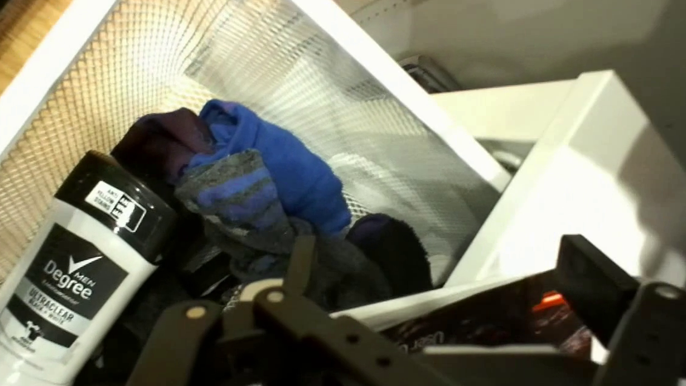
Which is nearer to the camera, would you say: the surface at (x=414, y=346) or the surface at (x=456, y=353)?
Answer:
surface at (x=456, y=353)
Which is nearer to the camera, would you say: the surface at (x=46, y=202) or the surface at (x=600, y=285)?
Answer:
surface at (x=600, y=285)
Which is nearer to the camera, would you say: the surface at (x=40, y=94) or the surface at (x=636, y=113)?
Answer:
surface at (x=40, y=94)
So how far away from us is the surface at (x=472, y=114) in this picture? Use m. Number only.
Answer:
0.276
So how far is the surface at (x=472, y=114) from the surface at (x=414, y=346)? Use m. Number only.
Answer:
0.158
